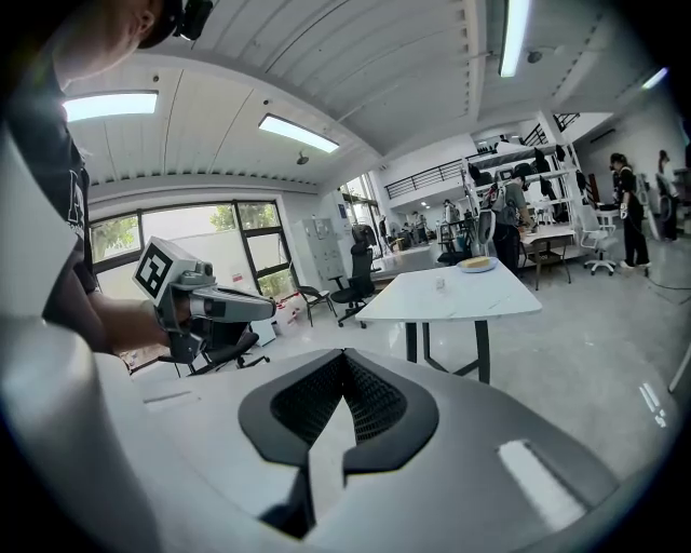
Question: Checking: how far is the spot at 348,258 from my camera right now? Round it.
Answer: It's roughly 4.8 metres from the lens.

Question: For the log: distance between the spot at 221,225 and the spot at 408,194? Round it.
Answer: The distance is about 6.3 metres.

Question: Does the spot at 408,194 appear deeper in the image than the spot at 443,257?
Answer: yep

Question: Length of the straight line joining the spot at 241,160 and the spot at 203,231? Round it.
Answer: Around 1.3 metres, point to point.

